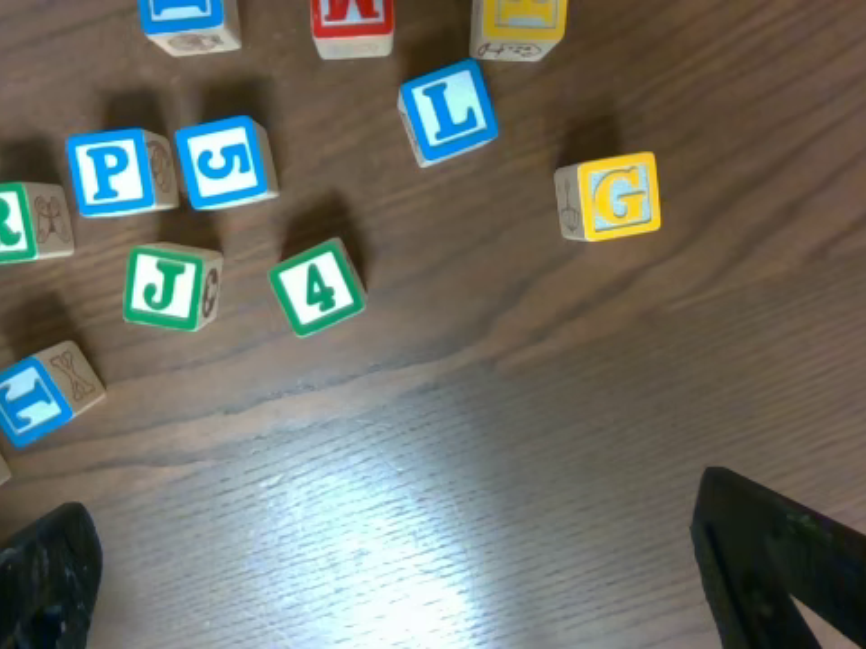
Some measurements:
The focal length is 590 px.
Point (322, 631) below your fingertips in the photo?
yes
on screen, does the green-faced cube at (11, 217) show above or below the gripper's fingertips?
above
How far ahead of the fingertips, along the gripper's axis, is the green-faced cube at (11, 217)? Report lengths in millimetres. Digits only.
148
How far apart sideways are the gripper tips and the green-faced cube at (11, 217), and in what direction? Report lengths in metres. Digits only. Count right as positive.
-0.142
